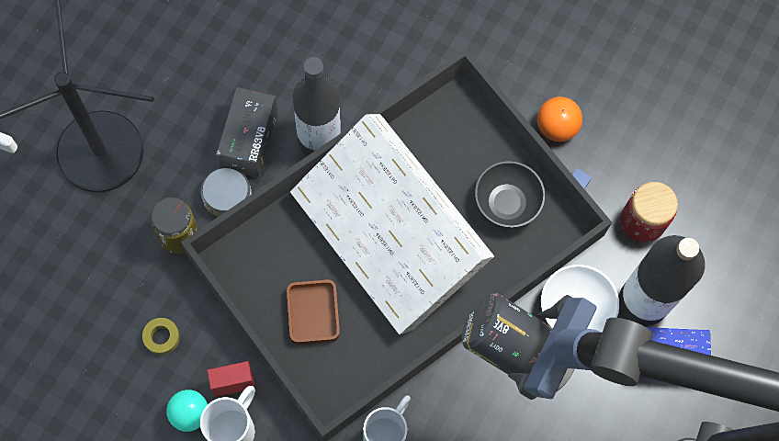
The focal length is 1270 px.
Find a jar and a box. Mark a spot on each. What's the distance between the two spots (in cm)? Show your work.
Jar: at (649, 211), depth ≈ 211.1 cm
Box: at (247, 131), depth ≈ 216.9 cm
Gap across the image ≈ 68.8 cm
Depth gap = 216.9 − 211.1 = 5.8 cm
Total distance = √(gap across the image² + depth gap²) = √(68.8² + 5.8²) = 69.0 cm
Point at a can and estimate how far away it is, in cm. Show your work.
Pixel: (224, 189)
Edge pixels: (203, 202), (244, 174)
Span in pixels = √((244 − 203)² + (202 − 174)²) = 50 px
True span ≈ 8.5 cm
Depth = focal length × true span ÷ span in pixels = 1270 × 8.5 ÷ 50 = 215.9 cm
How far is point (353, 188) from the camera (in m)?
2.112
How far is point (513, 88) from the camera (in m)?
2.287
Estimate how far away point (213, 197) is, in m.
2.172
